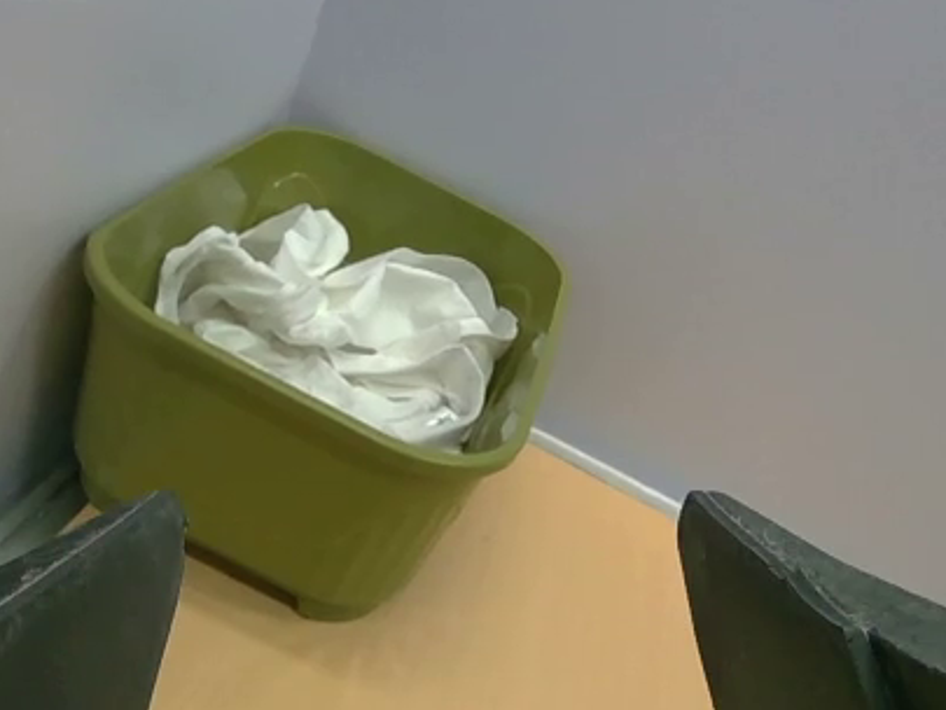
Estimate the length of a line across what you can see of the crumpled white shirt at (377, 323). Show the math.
Actual span ≈ 24.7 cm
Edge pixels: (197, 233), (490, 379)
Apparent span = sqrt((490 - 197)^2 + (379 - 233)^2) = 327 px
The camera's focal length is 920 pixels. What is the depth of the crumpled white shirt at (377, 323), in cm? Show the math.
Depth = focal length * actual span / apparent span = 920 * 24.7 / 327 = 69.5 cm
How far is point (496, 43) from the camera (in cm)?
72.3
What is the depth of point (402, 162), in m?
0.790
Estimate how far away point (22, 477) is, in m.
0.604
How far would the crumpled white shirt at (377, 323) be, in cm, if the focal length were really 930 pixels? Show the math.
Depth = focal length * actual span / apparent span = 930 * 24.7 / 327 = 70.2 cm
